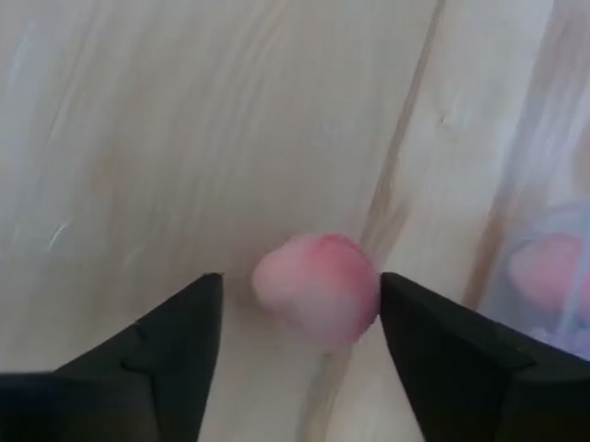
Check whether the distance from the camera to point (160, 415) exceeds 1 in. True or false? true
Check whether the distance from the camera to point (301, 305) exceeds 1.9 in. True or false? true
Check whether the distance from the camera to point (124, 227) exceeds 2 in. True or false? true
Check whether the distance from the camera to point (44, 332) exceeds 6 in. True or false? false
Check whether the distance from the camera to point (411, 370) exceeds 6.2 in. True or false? false
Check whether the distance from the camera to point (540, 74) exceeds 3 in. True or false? true
